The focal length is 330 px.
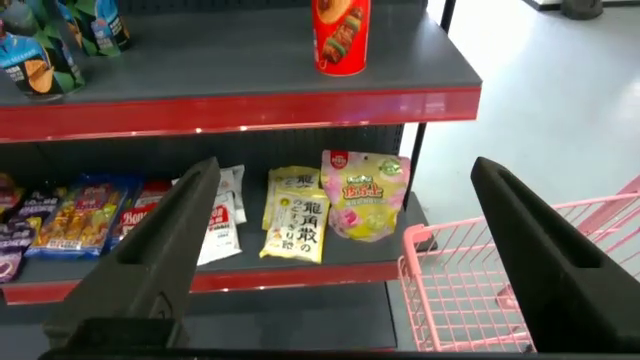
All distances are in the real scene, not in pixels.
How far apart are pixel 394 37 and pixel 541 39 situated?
2.494 metres

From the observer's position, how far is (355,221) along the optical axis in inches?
27.08

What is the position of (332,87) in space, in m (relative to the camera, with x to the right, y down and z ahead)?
(0.015, -0.113, 0.390)

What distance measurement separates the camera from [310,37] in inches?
19.46

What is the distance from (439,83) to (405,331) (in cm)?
83.7

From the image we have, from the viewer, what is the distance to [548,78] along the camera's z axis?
203.4 cm

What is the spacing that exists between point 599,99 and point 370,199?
1978 millimetres

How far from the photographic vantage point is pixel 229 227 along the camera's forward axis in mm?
715

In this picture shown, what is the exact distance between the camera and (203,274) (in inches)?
26.85

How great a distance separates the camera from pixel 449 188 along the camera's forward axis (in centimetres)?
150.7

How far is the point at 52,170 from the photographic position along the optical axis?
0.838 m

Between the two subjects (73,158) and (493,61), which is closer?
(73,158)

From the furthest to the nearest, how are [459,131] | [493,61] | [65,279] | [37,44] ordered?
1. [493,61]
2. [459,131]
3. [65,279]
4. [37,44]

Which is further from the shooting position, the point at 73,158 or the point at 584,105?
the point at 584,105

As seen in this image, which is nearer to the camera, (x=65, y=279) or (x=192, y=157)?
(x=65, y=279)

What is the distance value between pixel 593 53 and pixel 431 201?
69.37 inches

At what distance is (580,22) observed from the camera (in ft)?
8.056

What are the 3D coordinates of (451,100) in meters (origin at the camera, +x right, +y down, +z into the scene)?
(0.158, -0.099, 0.396)

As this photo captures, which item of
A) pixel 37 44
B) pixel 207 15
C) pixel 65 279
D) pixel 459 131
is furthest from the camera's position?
pixel 459 131

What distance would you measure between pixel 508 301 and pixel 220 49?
87.5 centimetres

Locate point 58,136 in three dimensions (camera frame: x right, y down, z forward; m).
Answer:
(-0.314, -0.057, 0.396)

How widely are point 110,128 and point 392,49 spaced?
1.231 ft

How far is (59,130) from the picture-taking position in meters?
0.392
